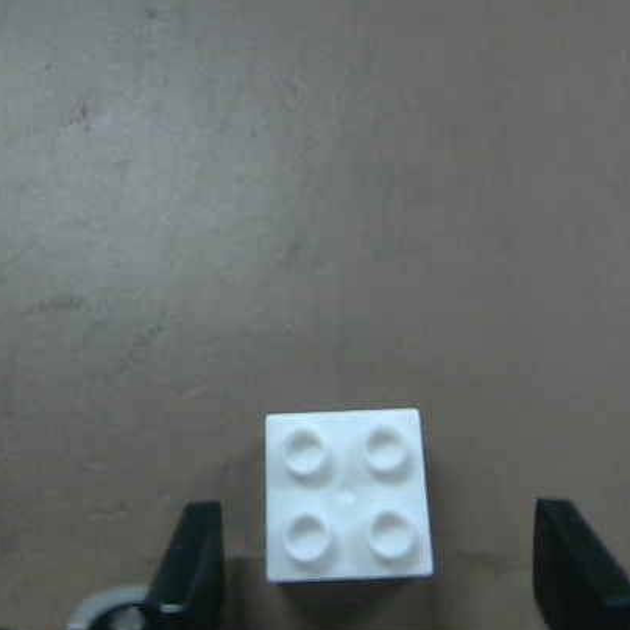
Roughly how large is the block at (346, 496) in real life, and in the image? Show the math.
Physical size: about 3.1 cm
Endpoints: (343, 412), (350, 579)
Size in the image = sqrt((350 - 343)^2 + (579 - 412)^2) = 167 px
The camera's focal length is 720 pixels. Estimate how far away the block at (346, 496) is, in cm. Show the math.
Distance from the camera = focal length * physical size / size in the image = 720 * 3.1 / 167 = 13.4 cm
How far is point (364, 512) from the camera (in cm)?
13.8
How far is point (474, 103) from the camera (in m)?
0.20
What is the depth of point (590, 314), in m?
0.17
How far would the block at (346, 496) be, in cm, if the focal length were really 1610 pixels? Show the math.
Distance from the camera = focal length * physical size / size in the image = 1610 * 3.1 / 167 = 29.9 cm
